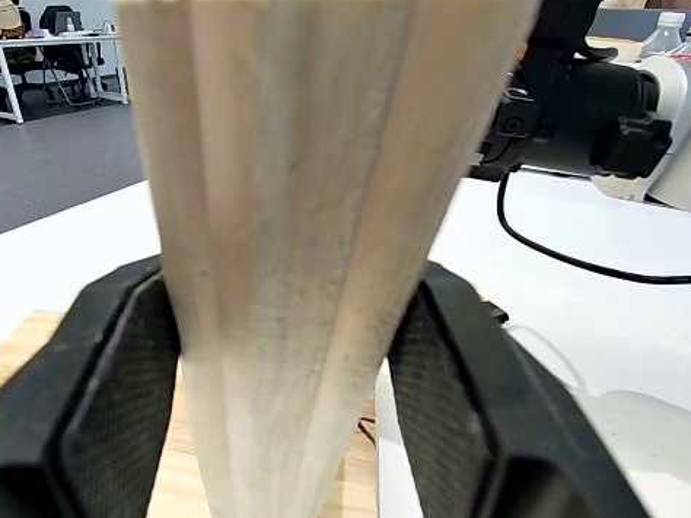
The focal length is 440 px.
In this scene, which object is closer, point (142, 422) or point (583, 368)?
point (142, 422)

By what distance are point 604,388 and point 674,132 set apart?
0.187m

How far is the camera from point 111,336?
2.37 inches

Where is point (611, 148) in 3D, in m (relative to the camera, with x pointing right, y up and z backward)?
(0.114, 0.048, -0.201)

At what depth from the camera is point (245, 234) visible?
2.44 inches

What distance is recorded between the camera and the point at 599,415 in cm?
30.0

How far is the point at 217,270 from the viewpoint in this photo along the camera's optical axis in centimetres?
6.6

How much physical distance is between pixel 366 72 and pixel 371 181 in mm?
14

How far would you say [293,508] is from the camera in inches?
5.05

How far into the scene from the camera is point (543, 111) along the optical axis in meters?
0.198

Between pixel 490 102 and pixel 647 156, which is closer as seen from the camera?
pixel 490 102

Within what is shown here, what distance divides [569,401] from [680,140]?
0.205 meters

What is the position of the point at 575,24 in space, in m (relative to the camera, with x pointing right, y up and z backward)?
(0.093, 0.095, -0.187)

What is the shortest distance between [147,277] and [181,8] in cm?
4.1

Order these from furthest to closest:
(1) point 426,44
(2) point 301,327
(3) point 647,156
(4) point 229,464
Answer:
(3) point 647,156 → (4) point 229,464 → (2) point 301,327 → (1) point 426,44

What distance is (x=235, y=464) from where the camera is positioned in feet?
0.356

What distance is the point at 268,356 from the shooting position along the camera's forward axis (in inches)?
3.09

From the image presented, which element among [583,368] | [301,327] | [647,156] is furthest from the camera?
[583,368]

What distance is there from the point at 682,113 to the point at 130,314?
9.34 inches

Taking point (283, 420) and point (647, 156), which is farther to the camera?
point (647, 156)

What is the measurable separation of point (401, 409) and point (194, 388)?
42mm

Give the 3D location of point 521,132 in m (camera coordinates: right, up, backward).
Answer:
(0.075, 0.055, -0.196)

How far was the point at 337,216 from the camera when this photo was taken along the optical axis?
0.200 ft
